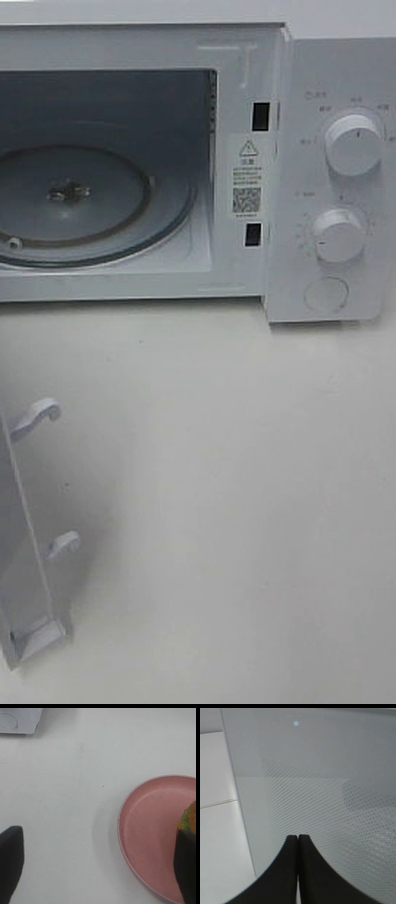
If the end effector travels 13 cm straight along where it's pointed, does it stop short of the pink plate at (x=153, y=819)? True or false?
Answer:
true
Is the pink plate at (x=153, y=819) left or right of the robot hand? Answer in a sentence.
Answer:
Aligning the TCP with the pink plate at (x=153, y=819) requires a shift to the right.
